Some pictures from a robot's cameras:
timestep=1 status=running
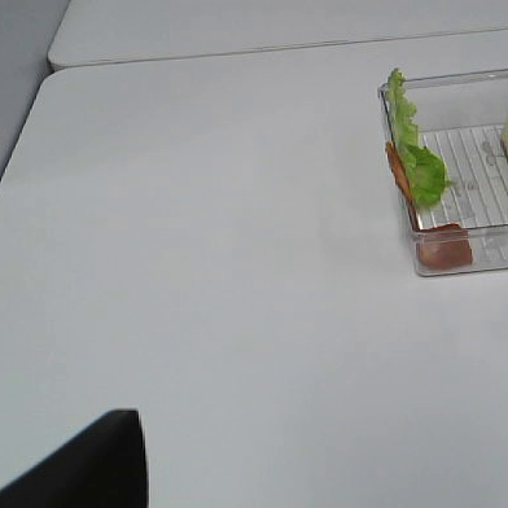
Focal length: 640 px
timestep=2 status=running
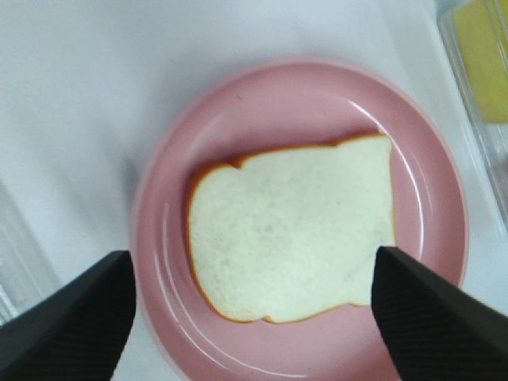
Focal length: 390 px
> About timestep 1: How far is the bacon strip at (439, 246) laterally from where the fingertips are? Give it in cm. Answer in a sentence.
The left/right displacement of the bacon strip at (439, 246) relative to the tool tip is 8.0 cm right.
